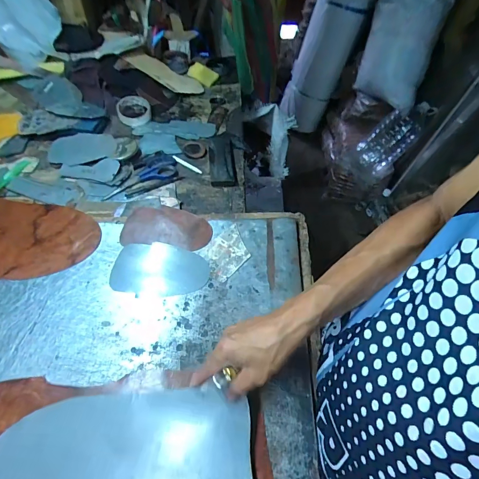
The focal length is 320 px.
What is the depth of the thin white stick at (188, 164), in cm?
73.2
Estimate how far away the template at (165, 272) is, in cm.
54.5
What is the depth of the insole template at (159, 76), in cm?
95.5
